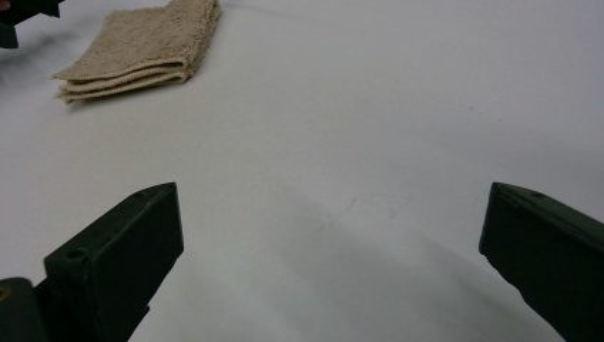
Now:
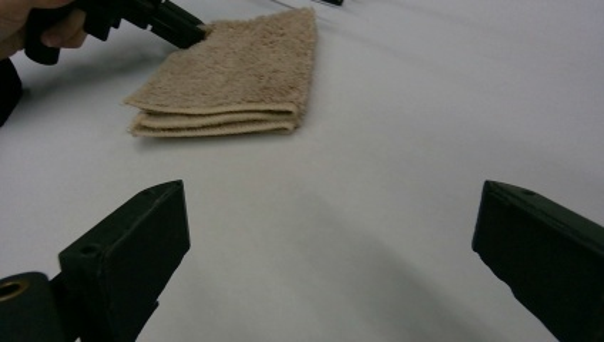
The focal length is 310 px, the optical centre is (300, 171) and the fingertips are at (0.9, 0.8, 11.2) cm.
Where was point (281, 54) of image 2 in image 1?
[184, 26]
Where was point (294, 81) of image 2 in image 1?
[186, 41]
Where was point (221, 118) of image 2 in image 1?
[129, 76]
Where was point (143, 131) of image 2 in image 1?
[69, 96]
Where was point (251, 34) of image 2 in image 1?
[164, 16]
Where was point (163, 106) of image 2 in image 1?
[86, 75]
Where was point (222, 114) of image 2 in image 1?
[130, 73]
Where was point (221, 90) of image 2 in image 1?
[131, 57]
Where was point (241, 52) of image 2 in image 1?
[153, 29]
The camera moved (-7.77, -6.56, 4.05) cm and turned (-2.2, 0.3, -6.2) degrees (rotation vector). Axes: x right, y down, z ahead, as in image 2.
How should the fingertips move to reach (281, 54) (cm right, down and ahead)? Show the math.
In image 1: (184, 26)
Lens distortion: small
Without the rotation = (184, 26) rotated by (2.2, -0.3, 6.2) degrees = (197, -1)
Parallax in x = 197 − 281 = -84 px
Pixels from centre = 197 − 300 = -103 px
Depth = (focal length × move right − pixels from centre × move ahead) ÷ parallax = (310 × (-7.77) − (-103) × 4.05) ÷ (-84) = (-2408.7 − (-417.15)) ÷ (-84) = -1991.55 ÷ (-84) = 23.7 cm
Right of the camera = (x − centre x) × depth ÷ focal length = (281 − 300) × 23.7 ÷ 310 = -1.5 cm
Down from the camera = (y − centre y) × depth ÷ focal length = (54 − 171) × 23.7 ÷ 310 = -8.9 cm
From the fingertips = (right, down, depth) − fingertips = (-1.5, -8.9, 23.7) − (0.9, 0.8, 11.2) = (-2.4, -9.7, 12.5) cm
Would closing now pinch that exact spot? no
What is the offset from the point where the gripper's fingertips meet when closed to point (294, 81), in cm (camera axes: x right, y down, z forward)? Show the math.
In image 1: (186, 41)
Lens distortion: small
Without the rotation = (186, 41) rotated by (2.2, -0.3, 6.2) degrees = (198, 15)
Parallax in x = 198 − 294 = -96 px
Pixels from centre = 198 − 300 = -102 px
Depth = (focal length × move right − pixels from centre × move ahead) ÷ parallax = (310 × (-7.77) − (-102) × 4.05) ÷ (-96) = (-2408.7 − (-413.1)) ÷ (-96) = -1995.6 ÷ (-96) = 20.8 cm
Right of the camera = (x − centre x) × depth ÷ focal length = (294 − 300) × 20.8 ÷ 310 = -0.4 cm
Down from the camera = (y − centre y) × depth ÷ focal length = (81 − 171) × 20.8 ÷ 310 = -6.0 cm
From the fingertips = (right, down, depth) − fingertips = (-0.4, -6.0, 20.8) − (0.9, 0.8, 11.2) = (-1.3, -6.8, 9.6) cm
Would closing now pinch that exact spot? no
